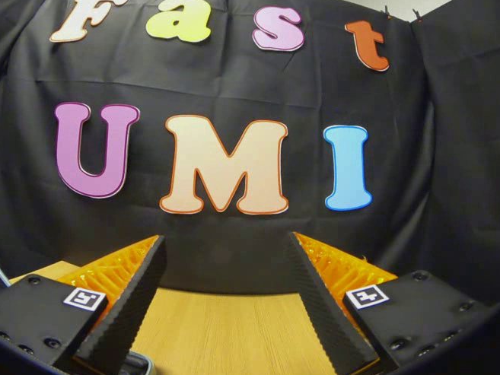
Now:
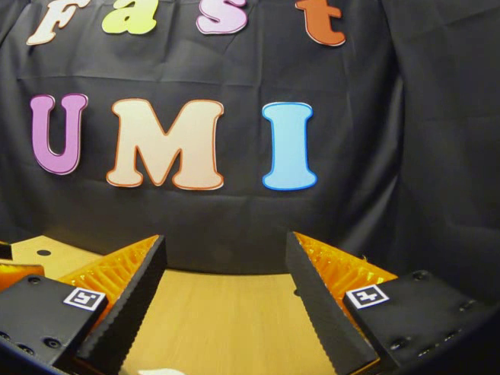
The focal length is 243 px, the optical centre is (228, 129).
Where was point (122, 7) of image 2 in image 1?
[168, 11]
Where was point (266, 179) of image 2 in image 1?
[329, 201]
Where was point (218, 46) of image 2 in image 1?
[277, 64]
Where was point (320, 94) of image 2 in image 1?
[372, 118]
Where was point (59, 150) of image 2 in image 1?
[96, 170]
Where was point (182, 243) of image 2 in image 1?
[239, 269]
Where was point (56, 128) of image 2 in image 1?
[92, 143]
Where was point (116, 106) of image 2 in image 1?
[170, 123]
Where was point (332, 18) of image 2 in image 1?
[376, 43]
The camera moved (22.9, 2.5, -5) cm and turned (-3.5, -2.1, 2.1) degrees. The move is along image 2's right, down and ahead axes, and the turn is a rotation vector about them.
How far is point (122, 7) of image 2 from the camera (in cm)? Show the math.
In image 1: (168, 11)
Lens distortion: too large to triangulate
Depth: about 84.5 cm
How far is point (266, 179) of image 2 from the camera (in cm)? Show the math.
In image 1: (329, 201)
Lens distortion: too large to triangulate
Depth: about 74.7 cm
